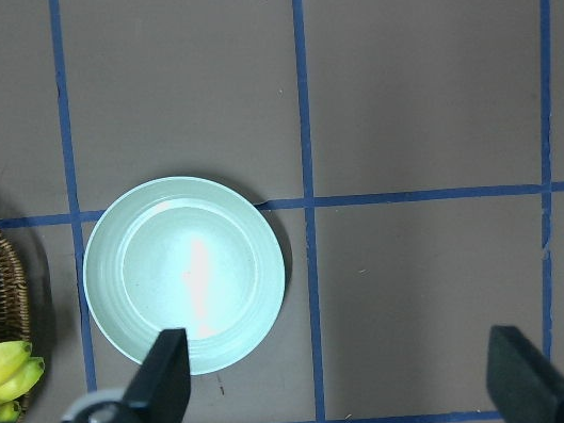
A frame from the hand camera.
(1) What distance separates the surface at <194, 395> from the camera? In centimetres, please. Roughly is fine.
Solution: Close to 53 cm.
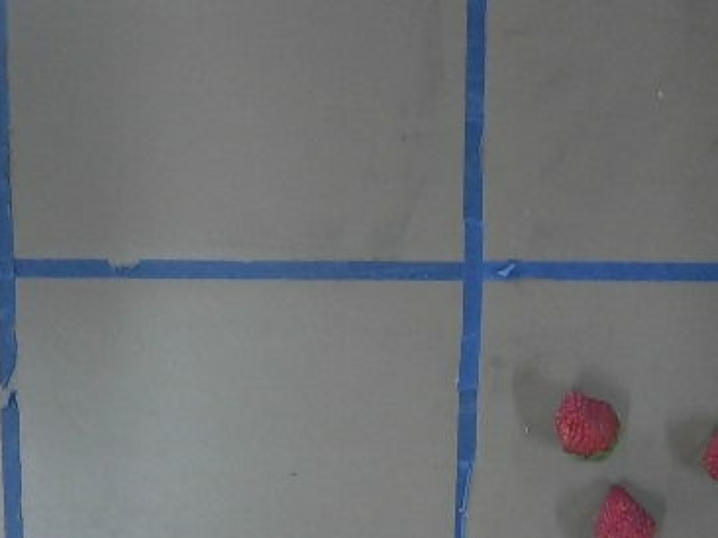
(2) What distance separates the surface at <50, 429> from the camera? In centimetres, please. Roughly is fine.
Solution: Close to 48 cm.
